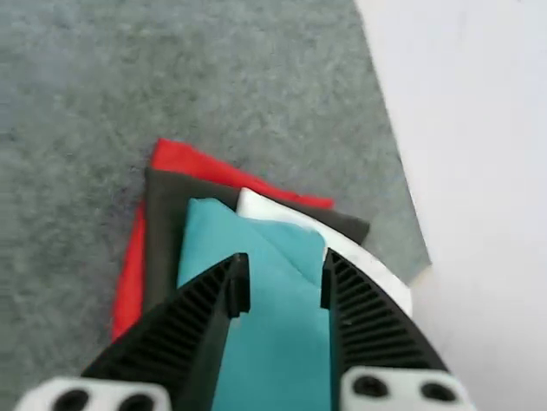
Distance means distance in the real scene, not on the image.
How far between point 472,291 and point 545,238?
12.3cm

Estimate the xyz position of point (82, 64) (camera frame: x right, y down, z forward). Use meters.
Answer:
(-0.128, -0.095, 0.262)

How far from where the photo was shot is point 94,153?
0.842 feet

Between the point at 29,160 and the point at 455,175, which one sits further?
the point at 455,175

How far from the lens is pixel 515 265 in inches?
18.71

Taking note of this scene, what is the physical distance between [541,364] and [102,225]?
1.812 feet

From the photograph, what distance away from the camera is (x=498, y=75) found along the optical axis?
0.386 metres

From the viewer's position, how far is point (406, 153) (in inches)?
19.57

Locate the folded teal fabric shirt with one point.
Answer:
[275,353]

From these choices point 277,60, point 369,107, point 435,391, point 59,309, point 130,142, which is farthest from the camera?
point 369,107

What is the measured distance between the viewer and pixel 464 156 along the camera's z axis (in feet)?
1.486

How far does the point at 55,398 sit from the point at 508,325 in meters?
0.574

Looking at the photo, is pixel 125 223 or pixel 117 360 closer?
pixel 117 360

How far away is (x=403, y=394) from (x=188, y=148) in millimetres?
255

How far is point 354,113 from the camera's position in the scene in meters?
0.442

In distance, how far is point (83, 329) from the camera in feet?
0.764

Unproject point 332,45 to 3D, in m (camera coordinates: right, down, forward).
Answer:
(0.066, -0.178, 0.441)

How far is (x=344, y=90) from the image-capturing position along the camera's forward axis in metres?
0.439
